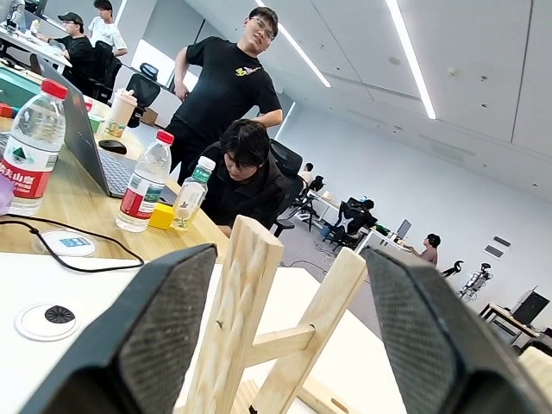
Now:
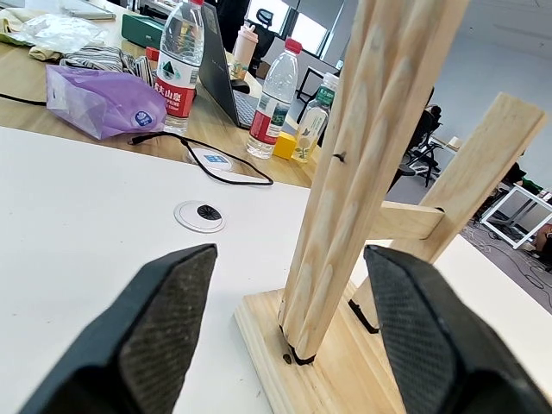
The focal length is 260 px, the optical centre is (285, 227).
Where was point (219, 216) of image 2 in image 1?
[72, 317]
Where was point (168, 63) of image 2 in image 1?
[19, 149]
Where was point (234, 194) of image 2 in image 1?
[94, 285]
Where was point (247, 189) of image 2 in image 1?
[111, 275]
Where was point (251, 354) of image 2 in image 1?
out of view
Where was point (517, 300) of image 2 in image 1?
[359, 339]
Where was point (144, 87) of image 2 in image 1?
out of view
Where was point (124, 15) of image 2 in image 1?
out of view
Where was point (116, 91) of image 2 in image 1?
out of view
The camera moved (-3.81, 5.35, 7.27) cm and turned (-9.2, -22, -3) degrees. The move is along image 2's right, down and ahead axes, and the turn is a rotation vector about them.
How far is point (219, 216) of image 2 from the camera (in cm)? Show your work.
In image 1: (72, 317)
Lens distortion: small
Without the rotation = (72, 317) rotated by (9.2, 22, 3) degrees = (206, 253)
Disparity in y = 253 - 216 = 37 px
Pixels from centre = 253 - 227 = 26 px
Depth = (focal length × move down - pixels from centre × move ahead) / disparity = (260 × 5.35 - 26 × 7.27) / 37 = (1391 - 189.02) / 37 = 1201.98 / 37 = 32.5 cm
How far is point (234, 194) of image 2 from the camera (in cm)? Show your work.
In image 1: (94, 285)
Lens distortion: small
Without the rotation = (94, 285) rotated by (9.2, 22, 3) degrees = (220, 230)
Disparity in y = 230 - 194 = 36 px
Pixels from centre = 230 - 227 = 3 px
Depth = (focal length × move down - pixels from centre × move ahead) / disparity = (260 × 5.35 - 3 × 7.27) / 36 = (1391 - 21.81) / 36 = 1369.19 / 36 = 38.0 cm
